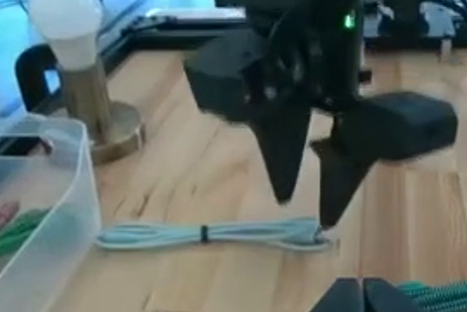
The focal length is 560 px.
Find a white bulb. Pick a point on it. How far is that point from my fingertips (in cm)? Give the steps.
Where the fingertips would meet: at (363, 308), depth ≈ 11.0 cm
White bulb: at (63, 4), depth ≈ 45.7 cm
Ahead = object depth − fingertip depth = 45.7 − 11.0 = 34.7 cm
Right of the fingertips ≈ -21.4 cm
Down from the fingertips ≈ -18.7 cm
Total distance = √(ahead² + right² + down²) = √(34.7² + (-21.4)² + (-18.7)²) = 44.9 cm
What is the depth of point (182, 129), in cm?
56.4
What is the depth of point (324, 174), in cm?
35.7
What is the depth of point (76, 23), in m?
0.46
